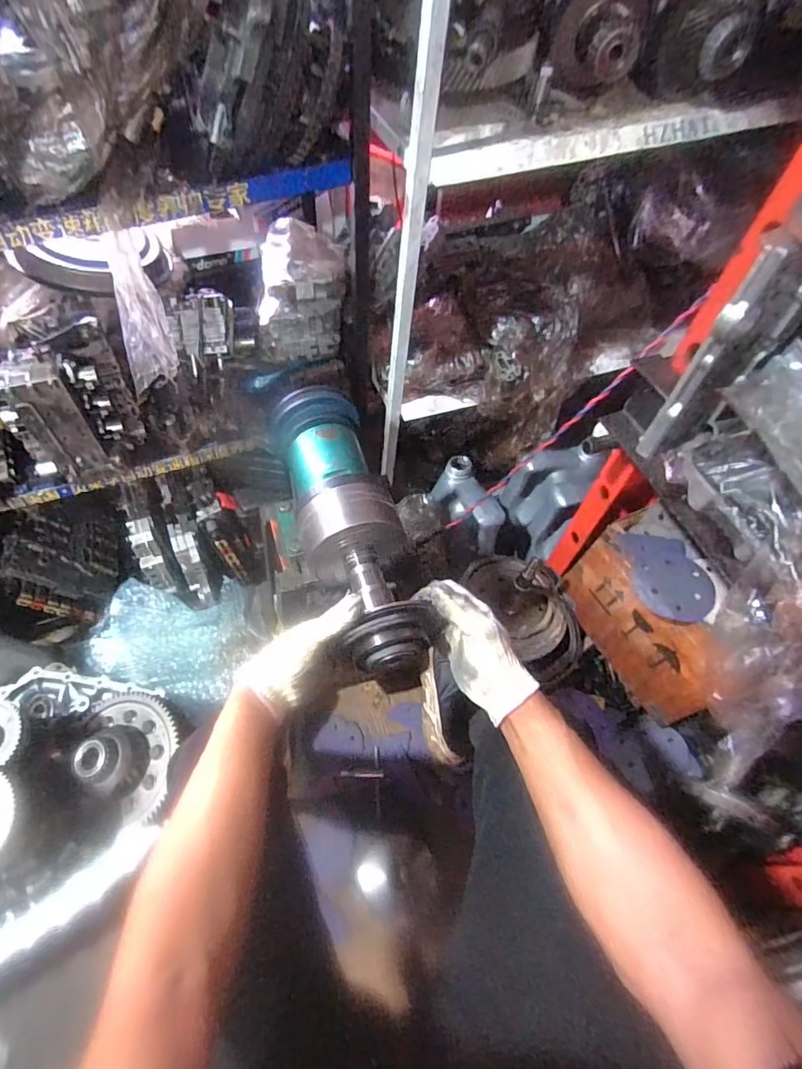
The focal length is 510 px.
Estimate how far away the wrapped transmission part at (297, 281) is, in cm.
80.2
